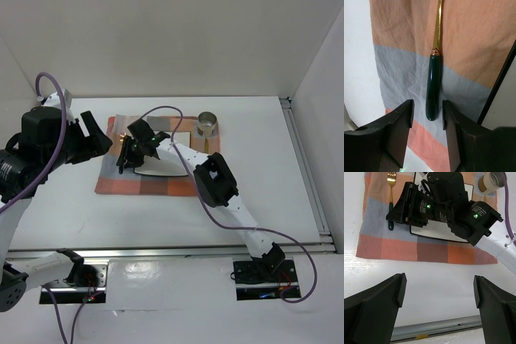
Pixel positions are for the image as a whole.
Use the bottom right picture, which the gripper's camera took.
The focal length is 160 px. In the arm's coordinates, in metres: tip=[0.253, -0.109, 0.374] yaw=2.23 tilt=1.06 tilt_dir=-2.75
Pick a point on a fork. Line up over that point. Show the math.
Fork: pixel (390, 195)
Going straight down, the gripper lands at: (391, 278)
Offset right in the picture ≈ -0.015 m
Offset up in the picture ≈ 0.242 m
Picture right, in the arm's axes = (cos(yaw), sin(yaw)) = (cos(2.23), sin(2.23)) = (-0.612, 0.790)
Picture up, in the arm's axes = (-sin(yaw), cos(yaw)) = (-0.790, -0.612)
Move = offset right × picture right + offset up × picture up = -0.015 × (-0.612, 0.790) + 0.242 × (-0.790, -0.612) = (-0.182, -0.160) m
Target = tip + move = (0.253, -0.109) + (-0.182, -0.160) = (0.071, -0.269) m
Length of the move = √((-0.182)² + (-0.160)²) = 0.242 m
Lined up to begin with (within 0.02 m)? 0.242 ≥ 0.02, so no
